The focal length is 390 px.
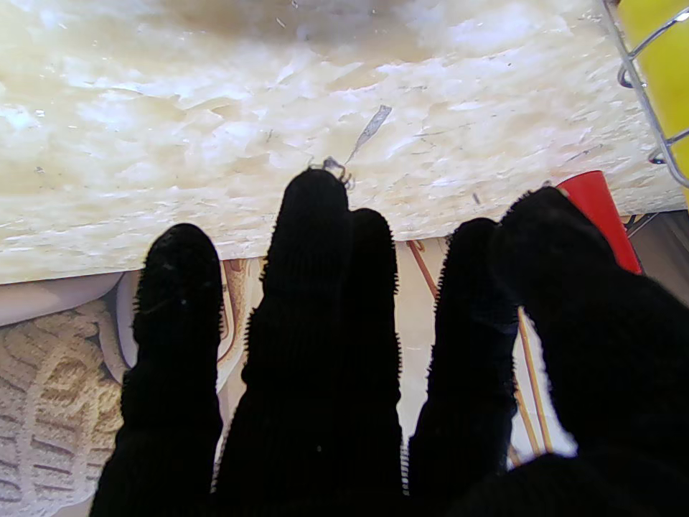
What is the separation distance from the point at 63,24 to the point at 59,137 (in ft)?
0.233

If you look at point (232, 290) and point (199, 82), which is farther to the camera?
point (232, 290)

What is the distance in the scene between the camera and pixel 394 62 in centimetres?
17.9

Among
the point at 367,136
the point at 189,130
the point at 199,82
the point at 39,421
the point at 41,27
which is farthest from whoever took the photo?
the point at 39,421

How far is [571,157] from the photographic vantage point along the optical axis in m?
0.347

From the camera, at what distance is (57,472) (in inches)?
12.26

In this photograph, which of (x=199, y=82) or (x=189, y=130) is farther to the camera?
(x=189, y=130)

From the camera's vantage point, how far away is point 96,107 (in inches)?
6.76

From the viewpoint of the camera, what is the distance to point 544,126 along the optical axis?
10.75 inches

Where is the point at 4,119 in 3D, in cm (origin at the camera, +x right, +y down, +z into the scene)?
(-14.1, -5.8, 16.7)

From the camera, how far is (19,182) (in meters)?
0.215

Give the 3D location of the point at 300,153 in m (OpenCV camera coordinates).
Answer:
(-0.027, -0.066, 0.245)

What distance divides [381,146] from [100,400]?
0.315 meters

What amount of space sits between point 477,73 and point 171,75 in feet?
0.479

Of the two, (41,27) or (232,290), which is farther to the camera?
(232,290)

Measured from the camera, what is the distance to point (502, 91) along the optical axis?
0.718 feet

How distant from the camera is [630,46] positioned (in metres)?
0.151

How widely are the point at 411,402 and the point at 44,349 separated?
37.3cm

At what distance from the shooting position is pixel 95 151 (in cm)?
20.3

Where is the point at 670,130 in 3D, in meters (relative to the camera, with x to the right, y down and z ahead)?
(0.122, -0.048, 0.140)

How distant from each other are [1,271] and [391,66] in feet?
1.165

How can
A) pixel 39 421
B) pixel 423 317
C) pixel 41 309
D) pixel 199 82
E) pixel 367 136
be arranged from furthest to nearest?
pixel 423 317 → pixel 41 309 → pixel 39 421 → pixel 367 136 → pixel 199 82
